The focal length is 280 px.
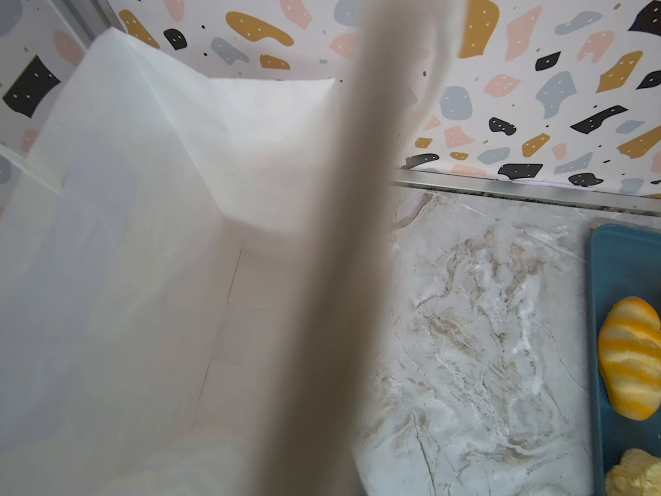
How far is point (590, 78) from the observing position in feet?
1.018

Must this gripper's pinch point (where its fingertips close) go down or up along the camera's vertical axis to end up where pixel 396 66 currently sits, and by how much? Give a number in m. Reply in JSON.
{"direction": "up", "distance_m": 0.237}

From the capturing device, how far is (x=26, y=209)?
110 millimetres

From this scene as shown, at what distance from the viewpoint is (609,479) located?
0.297 m

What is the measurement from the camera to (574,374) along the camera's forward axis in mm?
347

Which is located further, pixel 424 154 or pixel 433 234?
pixel 424 154

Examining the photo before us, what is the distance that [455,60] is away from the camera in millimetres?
304

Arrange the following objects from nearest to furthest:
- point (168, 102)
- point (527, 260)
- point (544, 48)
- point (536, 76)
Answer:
1. point (168, 102)
2. point (544, 48)
3. point (536, 76)
4. point (527, 260)

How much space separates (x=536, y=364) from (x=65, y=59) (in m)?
0.606

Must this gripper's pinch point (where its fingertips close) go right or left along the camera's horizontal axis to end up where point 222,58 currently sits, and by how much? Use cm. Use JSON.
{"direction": "left", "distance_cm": 11.8}

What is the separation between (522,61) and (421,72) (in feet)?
0.318

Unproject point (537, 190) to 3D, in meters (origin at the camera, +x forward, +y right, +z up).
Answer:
(0.445, 0.316, 0.081)

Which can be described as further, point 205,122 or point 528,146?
point 528,146

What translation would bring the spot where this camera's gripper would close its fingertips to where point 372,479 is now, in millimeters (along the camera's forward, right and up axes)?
(209, 52, -186)

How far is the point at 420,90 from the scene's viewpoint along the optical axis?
338mm

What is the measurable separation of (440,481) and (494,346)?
0.523 ft

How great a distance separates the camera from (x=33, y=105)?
245mm

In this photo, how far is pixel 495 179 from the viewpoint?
462mm

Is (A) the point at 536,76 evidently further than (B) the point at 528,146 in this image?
No

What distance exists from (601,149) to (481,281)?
0.227 metres

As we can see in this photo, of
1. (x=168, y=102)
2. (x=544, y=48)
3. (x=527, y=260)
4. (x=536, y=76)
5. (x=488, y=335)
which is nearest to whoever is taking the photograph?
(x=168, y=102)

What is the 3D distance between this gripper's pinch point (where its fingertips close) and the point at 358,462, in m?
0.276

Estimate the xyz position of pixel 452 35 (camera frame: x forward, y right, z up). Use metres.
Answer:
(0.283, 0.116, 0.190)

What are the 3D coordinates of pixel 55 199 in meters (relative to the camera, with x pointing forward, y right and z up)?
(0.120, -0.124, 0.020)

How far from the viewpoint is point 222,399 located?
318mm

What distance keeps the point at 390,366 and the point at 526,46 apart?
343mm
